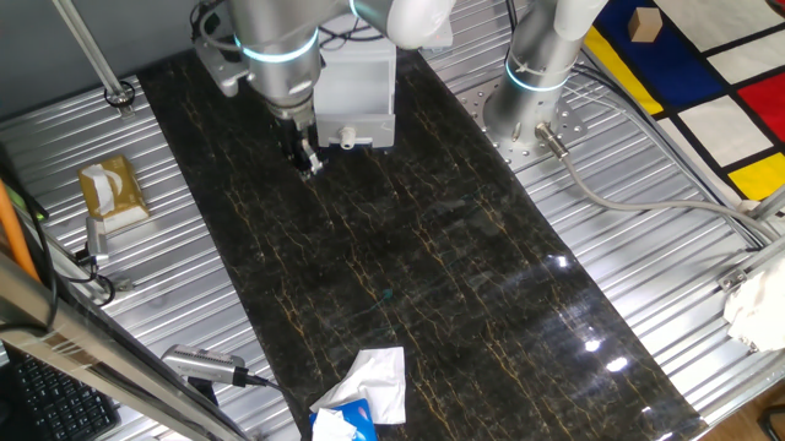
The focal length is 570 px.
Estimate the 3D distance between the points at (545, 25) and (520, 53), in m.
0.088
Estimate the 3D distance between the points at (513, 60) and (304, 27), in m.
0.541
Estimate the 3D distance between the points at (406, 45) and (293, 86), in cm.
16.1
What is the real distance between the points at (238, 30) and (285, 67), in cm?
6.9
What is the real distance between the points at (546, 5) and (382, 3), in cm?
42.9
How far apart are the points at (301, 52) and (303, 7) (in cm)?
6.4
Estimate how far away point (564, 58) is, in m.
1.009
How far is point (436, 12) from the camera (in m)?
0.623
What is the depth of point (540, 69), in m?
1.033
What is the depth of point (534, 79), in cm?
105.8
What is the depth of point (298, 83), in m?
0.712
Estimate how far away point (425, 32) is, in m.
0.633
